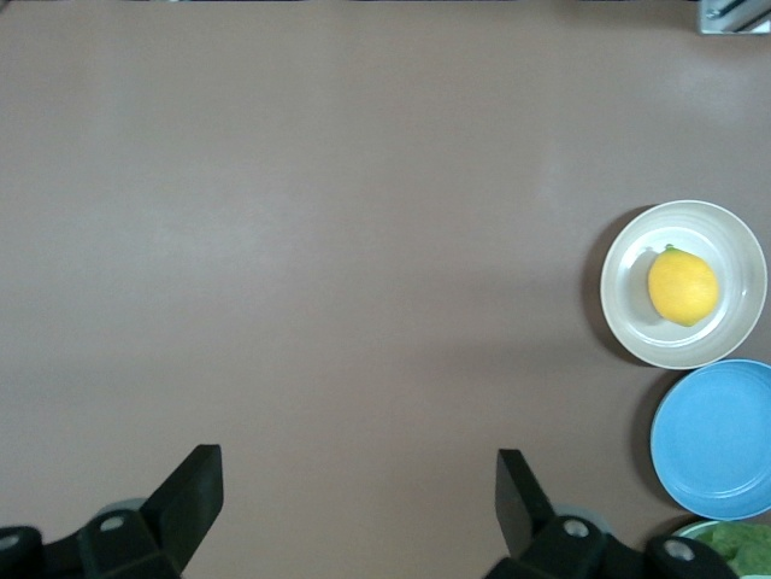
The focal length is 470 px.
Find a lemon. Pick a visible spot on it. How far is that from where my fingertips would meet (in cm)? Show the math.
Where the fingertips would meet: at (360, 471), depth ≈ 16.4 cm
Lemon: at (683, 288), depth ≈ 50.5 cm
Forward = object depth − fingertip depth = 50.5 − 16.4 = 34.1 cm
Right of the fingertips ≈ 33.1 cm
Down from the fingertips ≈ -6.9 cm
Straight-line distance = √(forward² + right² + down²) = √(34.1² + 33.1² + (-6.9)²) = 48.0 cm
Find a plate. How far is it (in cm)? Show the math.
Position in the image: (700, 228)
Edge pixels: (683, 200), (683, 368)
Span in pixels = 368 − 200 = 168 px
Physical span ≈ 19.7 cm
Distance from the camera = focal length × physical span ÷ span in pixels = 470 × 19.7 ÷ 168 = 55.1 cm
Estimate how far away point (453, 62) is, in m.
0.537
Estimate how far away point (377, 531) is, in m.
0.570
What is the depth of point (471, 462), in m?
0.569
